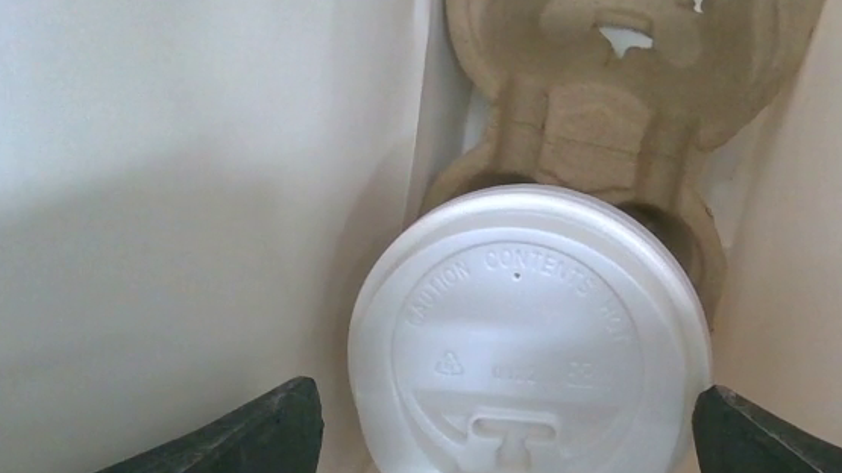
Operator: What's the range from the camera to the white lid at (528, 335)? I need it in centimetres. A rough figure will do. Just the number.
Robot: 15
